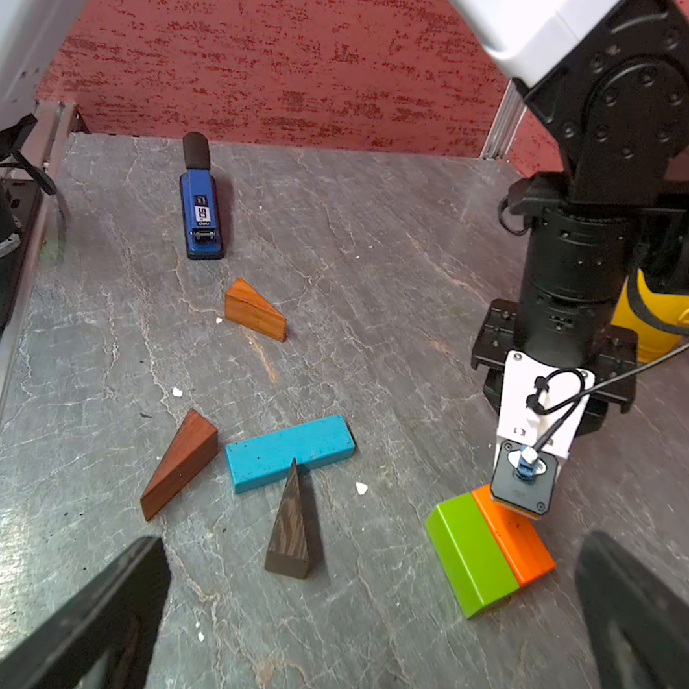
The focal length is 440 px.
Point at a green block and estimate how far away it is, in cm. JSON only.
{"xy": [483, 582], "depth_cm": 26.8}
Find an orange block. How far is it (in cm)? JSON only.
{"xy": [512, 529], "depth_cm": 29.5}
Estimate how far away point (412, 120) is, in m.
0.799
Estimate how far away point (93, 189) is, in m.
0.492
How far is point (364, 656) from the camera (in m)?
0.254
